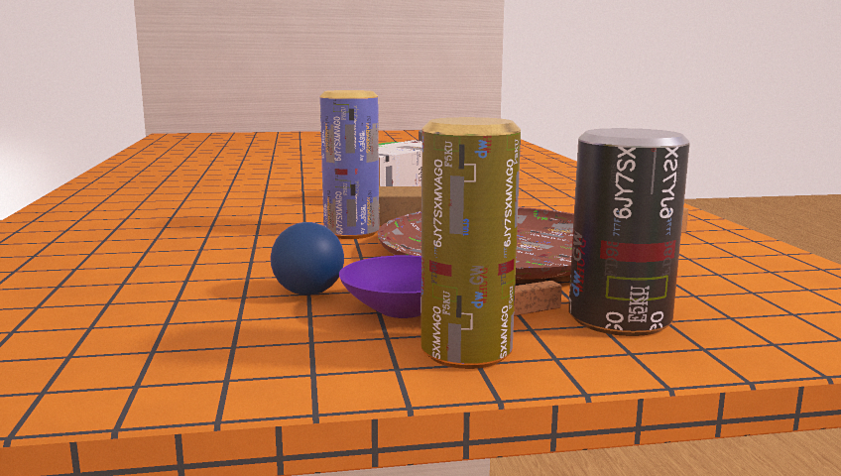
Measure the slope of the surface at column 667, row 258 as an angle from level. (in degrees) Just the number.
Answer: 90
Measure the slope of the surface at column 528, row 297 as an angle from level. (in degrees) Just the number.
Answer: 90
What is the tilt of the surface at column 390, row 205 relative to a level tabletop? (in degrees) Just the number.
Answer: 90
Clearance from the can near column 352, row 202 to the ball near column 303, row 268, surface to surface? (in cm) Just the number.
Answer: 12.8
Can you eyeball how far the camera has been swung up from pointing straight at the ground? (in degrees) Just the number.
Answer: 76
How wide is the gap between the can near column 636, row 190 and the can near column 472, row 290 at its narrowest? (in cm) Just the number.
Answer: 5.8
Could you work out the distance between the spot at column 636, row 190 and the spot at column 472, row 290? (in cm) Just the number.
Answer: 11.8
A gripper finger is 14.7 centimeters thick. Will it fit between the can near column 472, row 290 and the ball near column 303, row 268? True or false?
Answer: False.
